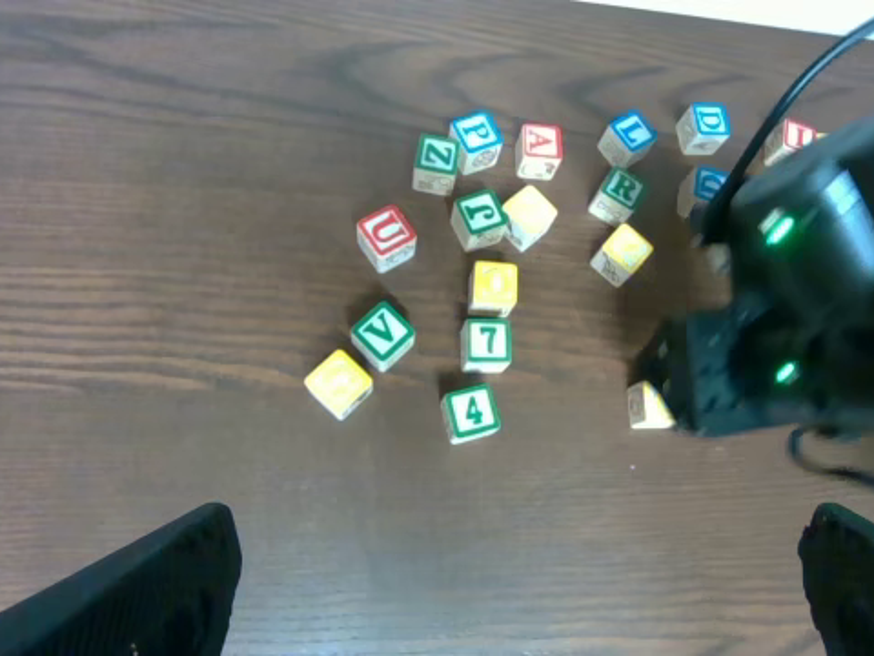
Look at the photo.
To shift a zoomed-in viewing window from the wooden block near column 339, row 383 over to the yellow block near column 494, row 276, would the window move left or right? Return JSON.
Answer: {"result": "right"}
If the wooden block near column 339, row 383 were knocked directly away from the yellow block near column 494, row 276, would it slide toward the right or left edge of the picture? Return JSON.
Answer: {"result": "left"}
